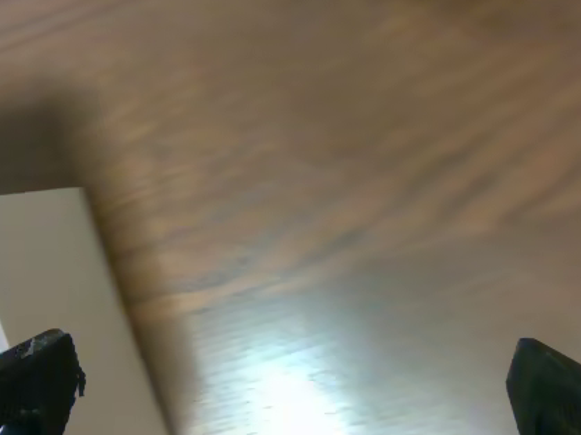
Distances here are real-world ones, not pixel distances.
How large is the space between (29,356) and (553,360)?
94 mm

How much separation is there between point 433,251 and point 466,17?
0.408ft

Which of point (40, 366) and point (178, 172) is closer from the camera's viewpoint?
point (40, 366)

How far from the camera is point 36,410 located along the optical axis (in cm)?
8.2

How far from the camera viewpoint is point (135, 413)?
26.6 centimetres

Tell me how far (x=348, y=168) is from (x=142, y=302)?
0.153 meters

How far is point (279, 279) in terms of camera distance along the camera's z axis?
10.48 inches

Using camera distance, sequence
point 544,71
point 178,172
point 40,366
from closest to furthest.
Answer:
point 40,366
point 544,71
point 178,172

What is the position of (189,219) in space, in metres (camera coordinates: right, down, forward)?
(-0.061, 0.001, 0.271)

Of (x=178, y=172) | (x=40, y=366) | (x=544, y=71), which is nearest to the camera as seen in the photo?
(x=40, y=366)

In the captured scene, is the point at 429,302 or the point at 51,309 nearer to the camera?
the point at 51,309

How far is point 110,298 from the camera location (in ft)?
0.905

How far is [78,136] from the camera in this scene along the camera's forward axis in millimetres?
276

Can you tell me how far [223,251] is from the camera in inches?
10.62

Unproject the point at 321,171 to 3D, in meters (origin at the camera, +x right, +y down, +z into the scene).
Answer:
(0.017, -0.026, 0.253)

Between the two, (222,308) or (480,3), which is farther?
(222,308)

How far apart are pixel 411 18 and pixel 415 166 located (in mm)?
78

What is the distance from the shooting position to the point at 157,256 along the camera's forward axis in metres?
0.278

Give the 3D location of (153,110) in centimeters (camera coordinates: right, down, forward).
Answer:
(-8.2, -6.4, 26.5)

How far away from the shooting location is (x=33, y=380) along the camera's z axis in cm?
8.1

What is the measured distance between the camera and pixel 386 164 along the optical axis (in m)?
0.247

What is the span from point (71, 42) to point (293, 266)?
0.191 meters

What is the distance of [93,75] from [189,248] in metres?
0.120
